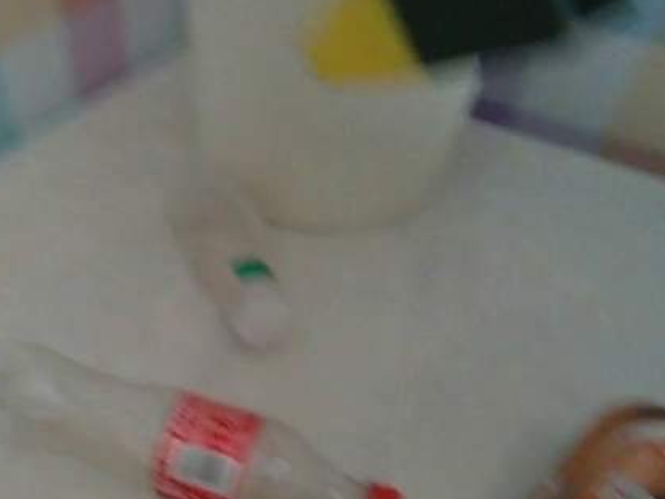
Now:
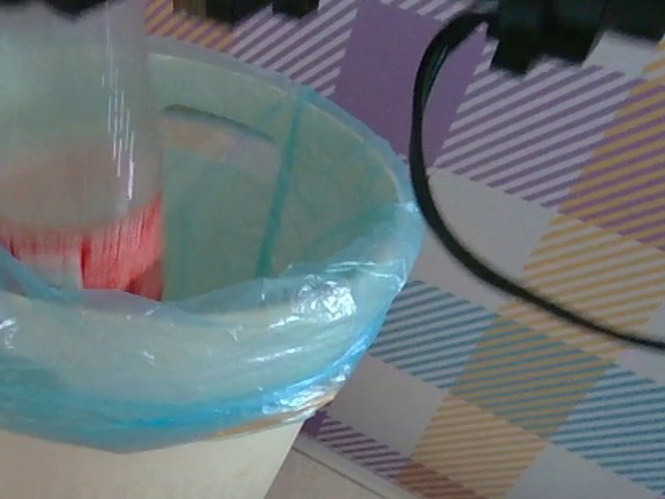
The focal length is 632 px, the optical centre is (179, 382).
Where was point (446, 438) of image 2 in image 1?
[646, 97]
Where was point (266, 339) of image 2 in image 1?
out of view
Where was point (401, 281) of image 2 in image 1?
out of view
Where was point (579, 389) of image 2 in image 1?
out of view
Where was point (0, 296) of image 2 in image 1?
out of view
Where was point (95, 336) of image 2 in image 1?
out of view
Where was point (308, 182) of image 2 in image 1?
out of view
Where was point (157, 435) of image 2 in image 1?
out of view
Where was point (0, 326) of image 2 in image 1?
out of view
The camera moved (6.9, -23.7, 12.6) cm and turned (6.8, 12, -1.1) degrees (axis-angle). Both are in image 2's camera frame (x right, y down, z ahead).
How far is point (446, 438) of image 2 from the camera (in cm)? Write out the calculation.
In image 1: (646, 97)
Lens distortion: small
With the camera's turn undone = (646, 97) rotated by (-6.8, -12, 1.1) degrees = (457, 216)
Parallax in y = 216 - 438 = -222 px
Pixels from centre = 216 - 382 = -166 px
Depth = (focal length × move down - pixels from centre × move ahead) / parallax = (632 × (-23.7) - (-166) × 12.6) / (-222) = (-14978.4 - (-2091.6)) / (-222) = -12886.8 / (-222) = 58.0 cm
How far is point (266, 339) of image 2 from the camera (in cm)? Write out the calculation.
In image 1: out of view, so can't triangulate
Depth by eye ≈ 21.5 cm
